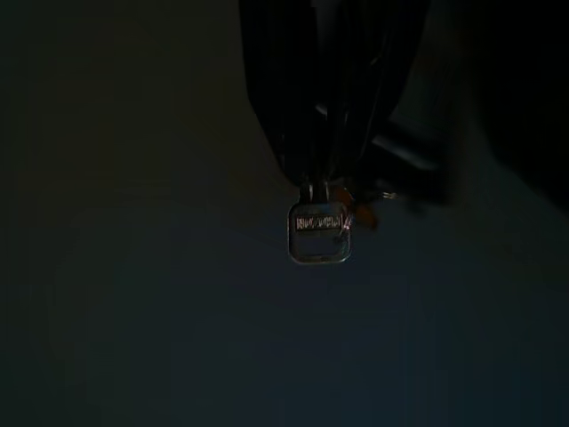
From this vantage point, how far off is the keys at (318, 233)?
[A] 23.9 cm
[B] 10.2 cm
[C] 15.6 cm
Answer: B
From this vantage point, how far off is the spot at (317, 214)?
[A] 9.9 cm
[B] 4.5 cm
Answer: A
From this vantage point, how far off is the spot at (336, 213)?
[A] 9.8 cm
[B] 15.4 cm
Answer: A
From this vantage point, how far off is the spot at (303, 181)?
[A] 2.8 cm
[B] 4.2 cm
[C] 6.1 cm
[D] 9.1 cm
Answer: D
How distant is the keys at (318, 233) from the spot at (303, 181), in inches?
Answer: 0.7 in.
